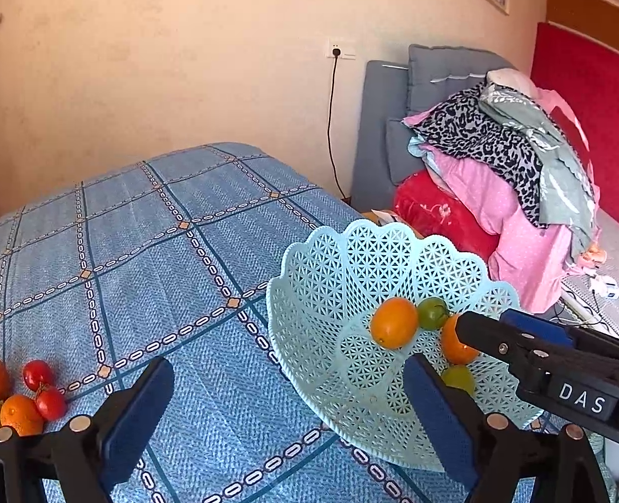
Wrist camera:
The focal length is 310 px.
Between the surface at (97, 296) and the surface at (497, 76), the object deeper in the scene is the surface at (497, 76).
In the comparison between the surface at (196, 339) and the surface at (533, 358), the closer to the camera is the surface at (533, 358).
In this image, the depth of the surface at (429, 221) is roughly one hundred thirty-one centimetres.
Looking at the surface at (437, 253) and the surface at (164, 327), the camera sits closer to the surface at (164, 327).
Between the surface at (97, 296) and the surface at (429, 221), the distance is one hundred thirty-one centimetres.
